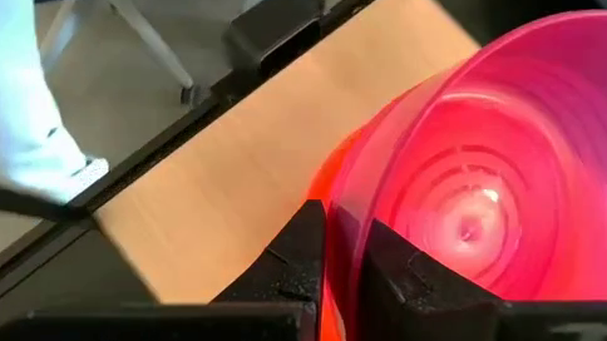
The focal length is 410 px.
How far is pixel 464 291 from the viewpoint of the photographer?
0.063m

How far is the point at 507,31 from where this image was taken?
251 mm

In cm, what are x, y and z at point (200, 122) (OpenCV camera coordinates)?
(-4.9, -2.3, 19.4)

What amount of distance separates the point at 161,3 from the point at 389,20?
97.8cm

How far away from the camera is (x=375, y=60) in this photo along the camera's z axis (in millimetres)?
196

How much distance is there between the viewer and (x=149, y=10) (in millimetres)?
1011

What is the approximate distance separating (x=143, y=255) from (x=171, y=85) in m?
0.895

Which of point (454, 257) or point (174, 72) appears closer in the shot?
point (454, 257)

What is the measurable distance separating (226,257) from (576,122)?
13.9cm

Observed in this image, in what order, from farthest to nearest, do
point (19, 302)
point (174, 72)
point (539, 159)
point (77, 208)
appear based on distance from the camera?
point (174, 72)
point (19, 302)
point (77, 208)
point (539, 159)

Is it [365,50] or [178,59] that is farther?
[178,59]

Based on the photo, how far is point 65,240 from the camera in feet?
0.660

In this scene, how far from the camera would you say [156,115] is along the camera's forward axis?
3.223 ft

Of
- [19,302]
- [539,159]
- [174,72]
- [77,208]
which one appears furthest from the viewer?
[174,72]

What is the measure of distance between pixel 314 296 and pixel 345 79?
145 millimetres

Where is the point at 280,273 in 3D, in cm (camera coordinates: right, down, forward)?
(-0.4, 1.7, 6.8)

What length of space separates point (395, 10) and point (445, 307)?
0.177 m

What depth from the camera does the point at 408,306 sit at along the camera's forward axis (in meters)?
0.059

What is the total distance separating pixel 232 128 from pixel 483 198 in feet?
0.352

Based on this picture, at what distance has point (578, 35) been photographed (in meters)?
0.107

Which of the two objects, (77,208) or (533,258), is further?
(77,208)

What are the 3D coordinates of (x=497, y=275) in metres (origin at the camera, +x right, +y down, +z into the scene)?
(0.066, 0.035, 0.140)

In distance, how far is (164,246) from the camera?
17.5 centimetres
